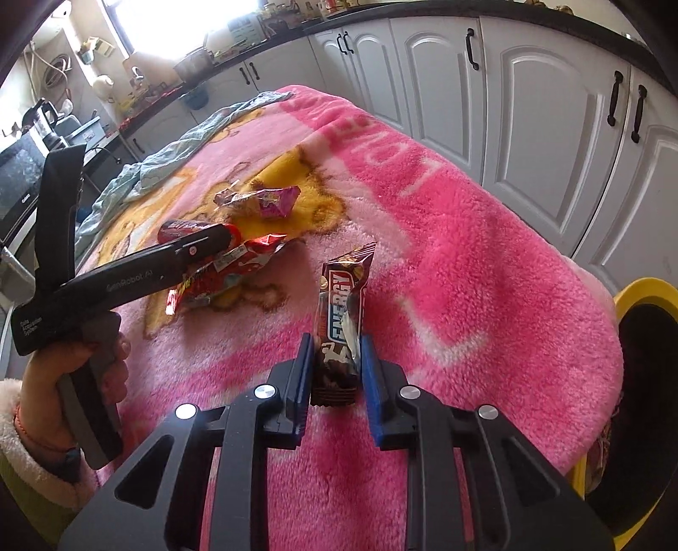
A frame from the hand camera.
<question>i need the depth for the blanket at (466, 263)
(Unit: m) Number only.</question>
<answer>0.123</answer>
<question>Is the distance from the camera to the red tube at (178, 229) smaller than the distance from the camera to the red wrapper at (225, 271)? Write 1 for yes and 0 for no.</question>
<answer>0</answer>
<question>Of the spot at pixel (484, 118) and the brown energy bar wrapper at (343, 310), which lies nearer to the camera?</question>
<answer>brown energy bar wrapper at (343, 310)</answer>
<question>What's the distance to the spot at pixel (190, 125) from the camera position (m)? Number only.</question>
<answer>1.159</answer>
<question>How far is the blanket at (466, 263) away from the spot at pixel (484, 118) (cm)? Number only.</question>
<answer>72.4</answer>
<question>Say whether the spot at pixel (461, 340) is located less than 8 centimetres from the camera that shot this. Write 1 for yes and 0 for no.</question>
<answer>0</answer>
